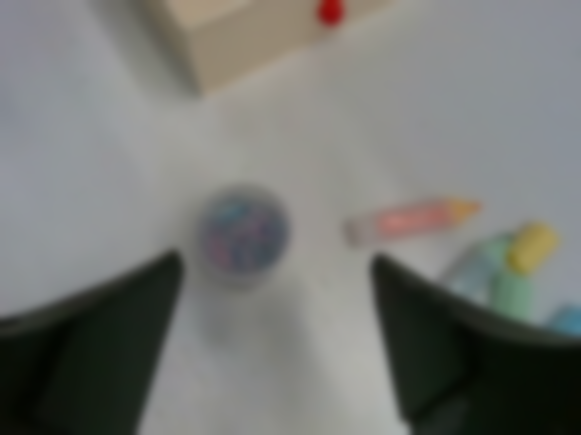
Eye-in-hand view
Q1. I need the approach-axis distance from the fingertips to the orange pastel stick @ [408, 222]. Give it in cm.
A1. 8.3cm.

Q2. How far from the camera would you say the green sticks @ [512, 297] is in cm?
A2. 25.1cm.

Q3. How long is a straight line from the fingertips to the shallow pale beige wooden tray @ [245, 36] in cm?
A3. 17.1cm.

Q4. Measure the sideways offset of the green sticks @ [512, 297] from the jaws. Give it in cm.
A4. 16.4cm to the right.

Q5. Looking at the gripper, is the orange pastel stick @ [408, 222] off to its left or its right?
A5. Right.

